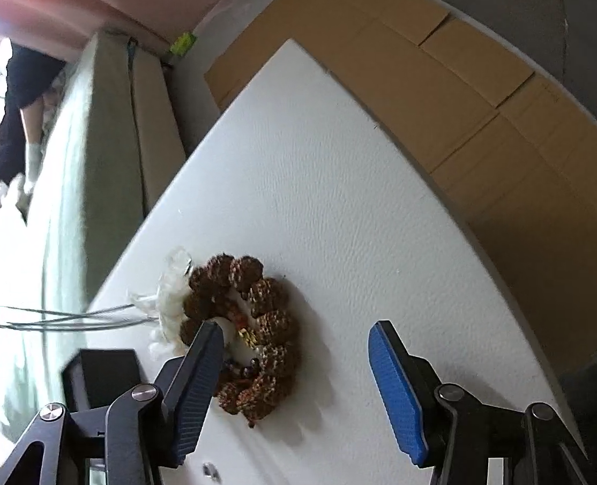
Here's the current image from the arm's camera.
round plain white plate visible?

no

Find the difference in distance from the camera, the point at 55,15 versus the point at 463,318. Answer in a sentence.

Compared with the point at 463,318, the point at 55,15 is farther from the lens by 28.9 in.

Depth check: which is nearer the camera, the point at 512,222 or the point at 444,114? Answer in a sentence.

Between the point at 512,222 and the point at 444,114, the one more in the foreground is the point at 512,222.

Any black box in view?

yes

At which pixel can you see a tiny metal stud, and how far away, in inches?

210,469, 7.6 in

